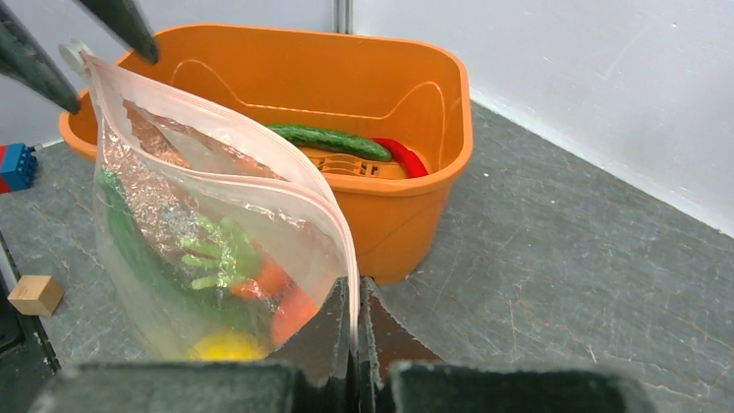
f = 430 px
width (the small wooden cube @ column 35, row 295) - 4.2 cm.
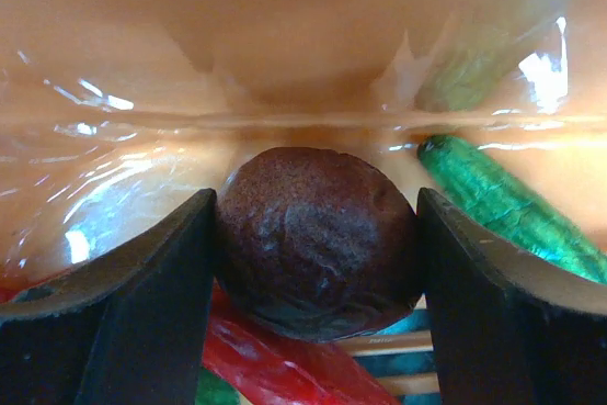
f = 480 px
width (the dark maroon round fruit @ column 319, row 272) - 5.3 cm.
